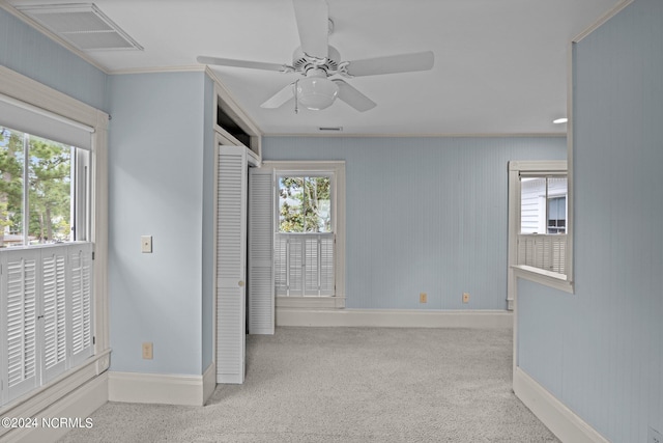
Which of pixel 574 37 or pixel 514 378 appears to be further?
pixel 514 378

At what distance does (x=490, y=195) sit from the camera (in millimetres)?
4230

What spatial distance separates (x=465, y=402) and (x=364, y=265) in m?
1.99

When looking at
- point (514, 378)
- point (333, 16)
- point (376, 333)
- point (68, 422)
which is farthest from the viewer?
point (376, 333)

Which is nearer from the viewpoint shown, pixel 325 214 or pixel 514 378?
pixel 514 378

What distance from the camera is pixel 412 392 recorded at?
2.64m

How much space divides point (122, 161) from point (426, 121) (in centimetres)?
280

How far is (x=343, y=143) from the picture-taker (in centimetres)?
430

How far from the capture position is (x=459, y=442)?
2062 millimetres

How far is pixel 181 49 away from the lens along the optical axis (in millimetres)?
2154

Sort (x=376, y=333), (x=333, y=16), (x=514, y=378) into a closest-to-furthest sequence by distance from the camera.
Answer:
(x=333, y=16) < (x=514, y=378) < (x=376, y=333)

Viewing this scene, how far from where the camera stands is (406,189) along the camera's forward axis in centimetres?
425

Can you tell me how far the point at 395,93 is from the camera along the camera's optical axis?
2.91 m

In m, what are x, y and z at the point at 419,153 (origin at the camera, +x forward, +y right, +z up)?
(4.26, 1.04, 0.81)

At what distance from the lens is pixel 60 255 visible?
82.0 inches

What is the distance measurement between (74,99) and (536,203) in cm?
453

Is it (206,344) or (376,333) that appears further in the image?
(376,333)

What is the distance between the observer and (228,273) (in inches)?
108

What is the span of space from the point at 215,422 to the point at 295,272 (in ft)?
7.22

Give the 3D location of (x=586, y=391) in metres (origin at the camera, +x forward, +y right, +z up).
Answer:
(1.90, 1.35, -0.90)

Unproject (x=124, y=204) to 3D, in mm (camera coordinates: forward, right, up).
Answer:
(2463, -1420, 114)

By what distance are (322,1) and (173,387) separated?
8.07ft

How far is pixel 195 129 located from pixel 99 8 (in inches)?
32.5
